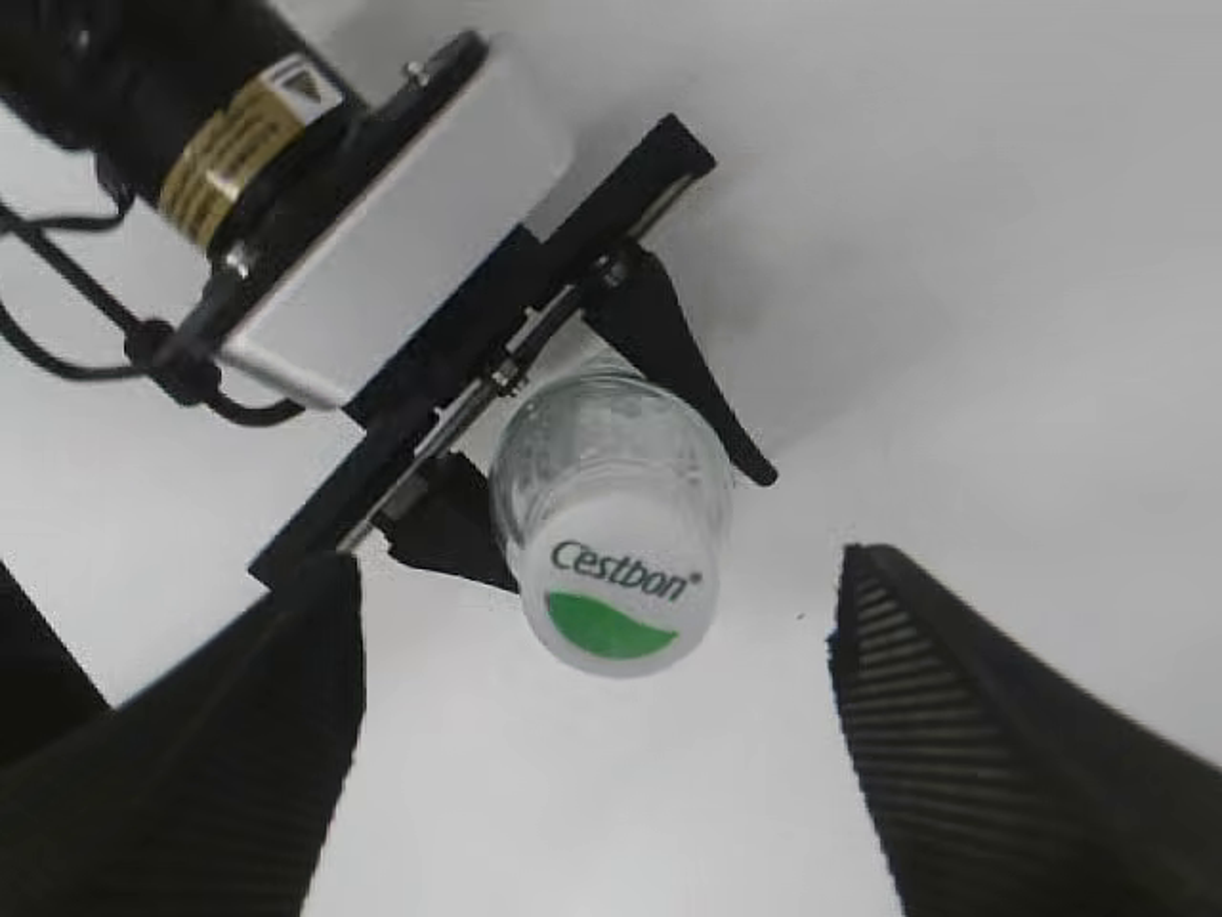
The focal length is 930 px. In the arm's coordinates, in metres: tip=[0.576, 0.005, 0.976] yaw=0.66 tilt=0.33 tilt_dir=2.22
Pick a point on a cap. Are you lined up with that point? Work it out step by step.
Cap: at (625, 593)
Going straight down, the gripper lands at: (603, 575)
Offset right in the picture ~ 0.003 m
Offset up in the picture ~ -0.002 m
Picture right, in the arm's axes = (cos(yaw), sin(yaw)) = (cos(0.66), sin(0.66)) = (0.790, 0.613)
Picture up, in the arm's axes = (-sin(yaw), cos(yaw)) = (-0.613, 0.790)
Move = offset right * picture right + offset up * picture up = 0.003 * (0.790, 0.613) + (-0.002) * (-0.613, 0.790) = (0.004, 0.000) m
New position = tip + move = (0.576, 0.005) + (0.004, 0.000) = (0.580, 0.005) m
Length of the move = sqrt(0.004**2 + 0.000**2) = 0.004 m
Lined up (within 0.02 m)? 0.004 < 0.02, so yes
